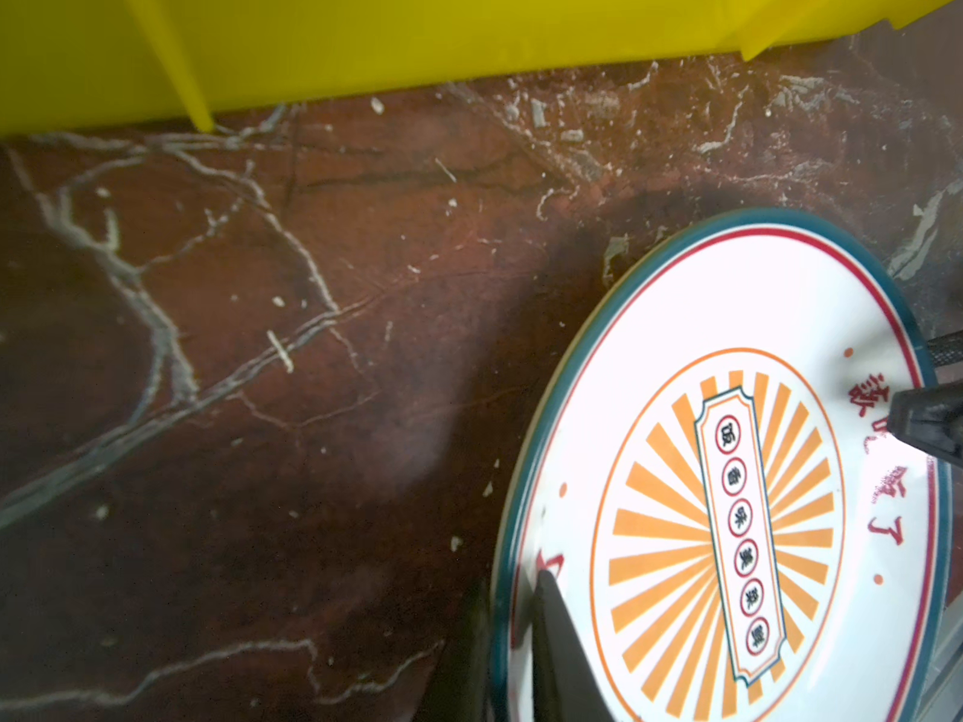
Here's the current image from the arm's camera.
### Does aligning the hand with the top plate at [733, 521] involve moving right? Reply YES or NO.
YES

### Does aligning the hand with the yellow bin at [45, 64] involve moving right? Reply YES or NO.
NO

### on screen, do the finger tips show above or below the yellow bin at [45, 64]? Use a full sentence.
The finger tips appear below the yellow bin at [45, 64] in the 2D image.

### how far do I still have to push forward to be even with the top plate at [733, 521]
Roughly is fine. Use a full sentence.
The gripper's remaining advance to be level with the top plate at [733, 521] is 4 centimetres.

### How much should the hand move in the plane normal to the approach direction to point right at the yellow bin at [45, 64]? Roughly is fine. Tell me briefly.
You'd move 7 centimetres left and 10 centimetres up.

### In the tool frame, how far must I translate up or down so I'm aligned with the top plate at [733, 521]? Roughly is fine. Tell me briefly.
The gripper should go 2 centimetres down.

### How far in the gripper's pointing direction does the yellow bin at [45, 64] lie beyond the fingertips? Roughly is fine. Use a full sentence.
Only counting the approach direction, the yellow bin at [45, 64] is forward of the fingertip plane by 1 centimetre.

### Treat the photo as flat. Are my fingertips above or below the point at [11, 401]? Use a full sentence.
The fingertips appear below the point at [11, 401] in the photo.

